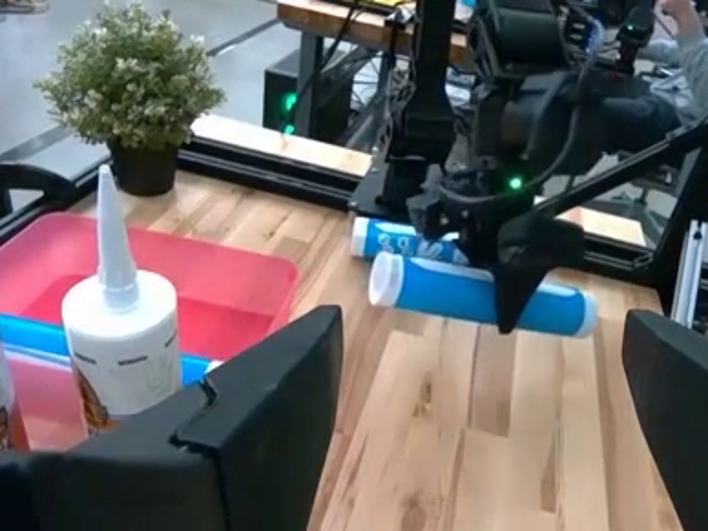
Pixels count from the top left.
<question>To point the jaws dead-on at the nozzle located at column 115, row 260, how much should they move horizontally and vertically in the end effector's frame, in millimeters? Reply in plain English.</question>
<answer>The gripper should go 156 mm left and 44 mm down.</answer>
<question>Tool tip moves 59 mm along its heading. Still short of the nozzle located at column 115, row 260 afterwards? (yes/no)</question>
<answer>Yes</answer>
